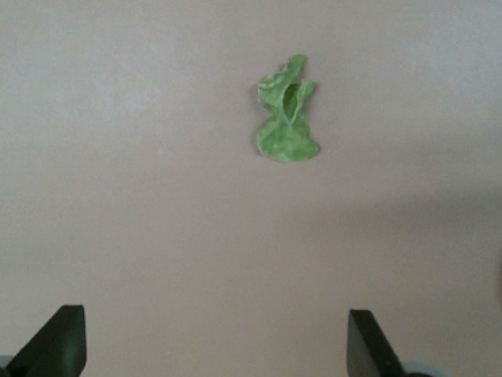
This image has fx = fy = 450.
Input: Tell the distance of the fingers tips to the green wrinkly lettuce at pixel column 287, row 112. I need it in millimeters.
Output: 379
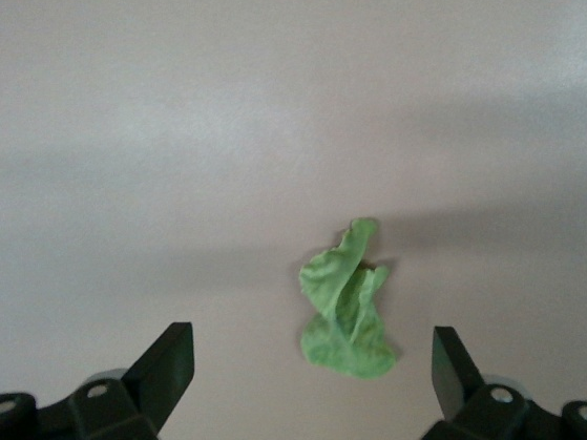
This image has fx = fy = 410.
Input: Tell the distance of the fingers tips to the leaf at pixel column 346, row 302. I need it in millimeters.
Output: 135
